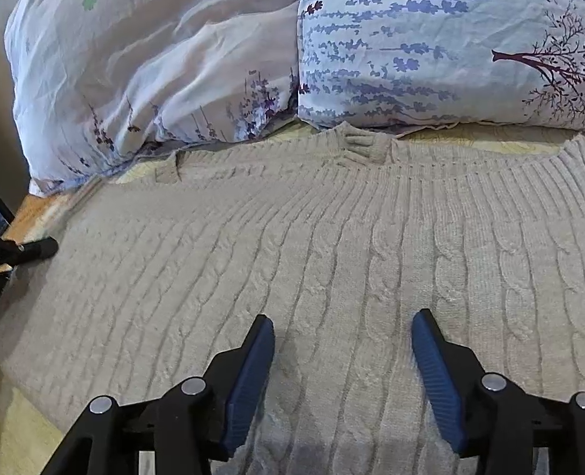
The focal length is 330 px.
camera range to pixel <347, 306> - 12.9 cm
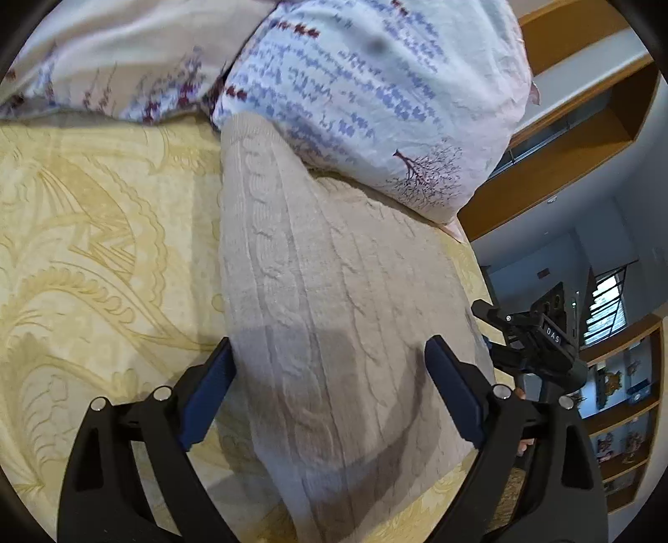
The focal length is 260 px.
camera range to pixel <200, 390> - 7.3 cm
